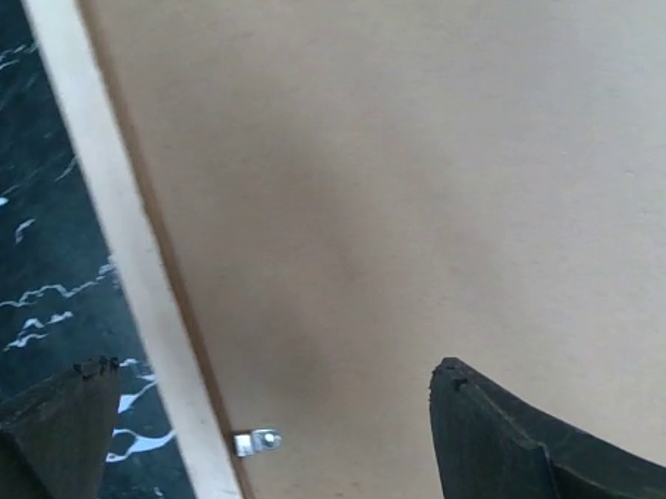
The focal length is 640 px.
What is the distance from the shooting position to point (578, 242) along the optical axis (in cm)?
20.7

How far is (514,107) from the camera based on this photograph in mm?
200

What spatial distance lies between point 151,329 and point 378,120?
9.7 centimetres

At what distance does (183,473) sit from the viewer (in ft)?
0.749

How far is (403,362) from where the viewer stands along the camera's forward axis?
0.212 metres

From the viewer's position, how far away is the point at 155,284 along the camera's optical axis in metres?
0.198

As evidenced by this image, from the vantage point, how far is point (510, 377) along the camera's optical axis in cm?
21.3

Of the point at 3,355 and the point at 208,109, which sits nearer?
the point at 208,109

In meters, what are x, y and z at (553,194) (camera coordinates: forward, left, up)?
(0.204, -0.068, 0.017)

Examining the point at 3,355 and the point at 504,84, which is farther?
the point at 3,355

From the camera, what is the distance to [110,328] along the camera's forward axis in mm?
220

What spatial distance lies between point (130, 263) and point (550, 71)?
0.140 m

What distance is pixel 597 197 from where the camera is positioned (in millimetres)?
205

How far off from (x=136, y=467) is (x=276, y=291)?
3.46 inches

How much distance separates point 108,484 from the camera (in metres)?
0.229

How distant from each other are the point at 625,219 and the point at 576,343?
42 millimetres

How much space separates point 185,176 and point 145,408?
0.086 meters

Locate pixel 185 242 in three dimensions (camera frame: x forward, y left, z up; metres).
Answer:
(0.205, 0.048, 0.002)

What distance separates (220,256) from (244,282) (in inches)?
0.45

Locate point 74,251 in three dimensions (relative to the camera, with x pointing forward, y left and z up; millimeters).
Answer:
(216, 89, -1)
